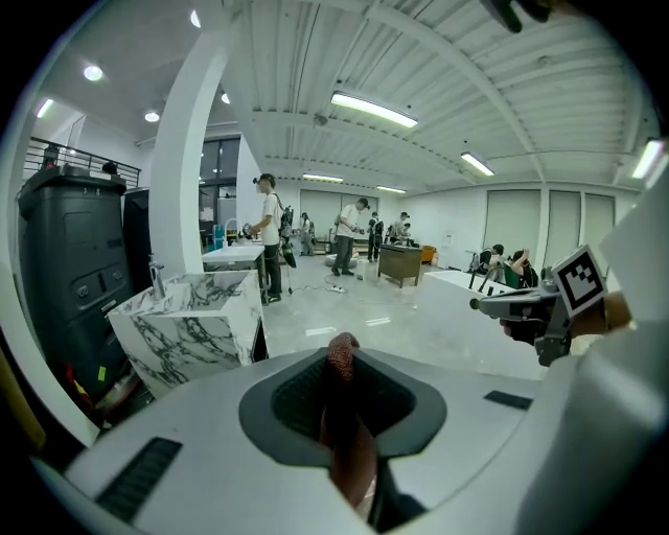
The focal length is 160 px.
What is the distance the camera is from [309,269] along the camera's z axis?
3.840 meters

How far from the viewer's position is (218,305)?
683 millimetres

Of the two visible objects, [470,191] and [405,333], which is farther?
[470,191]

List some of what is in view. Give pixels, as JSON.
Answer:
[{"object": "rust-brown towel", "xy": [350, 440]}]

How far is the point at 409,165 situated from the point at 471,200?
6.783 ft

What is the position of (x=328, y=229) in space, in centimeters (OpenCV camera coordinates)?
(-28.3, -136.5, 547.7)

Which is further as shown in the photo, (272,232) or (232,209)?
(232,209)

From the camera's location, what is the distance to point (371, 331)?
5.192ft

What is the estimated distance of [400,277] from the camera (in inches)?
111.30

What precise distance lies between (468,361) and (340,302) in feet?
5.466

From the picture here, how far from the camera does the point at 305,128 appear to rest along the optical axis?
6.809ft

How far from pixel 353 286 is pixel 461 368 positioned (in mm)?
2055

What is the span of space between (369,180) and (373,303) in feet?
13.285

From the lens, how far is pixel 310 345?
1358 mm

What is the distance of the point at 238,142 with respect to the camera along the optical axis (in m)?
4.299

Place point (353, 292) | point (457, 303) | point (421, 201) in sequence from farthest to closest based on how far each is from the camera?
point (421, 201) → point (353, 292) → point (457, 303)

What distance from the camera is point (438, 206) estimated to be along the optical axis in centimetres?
451.5

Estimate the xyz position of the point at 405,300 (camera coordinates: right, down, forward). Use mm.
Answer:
(1060, 502, 2339)
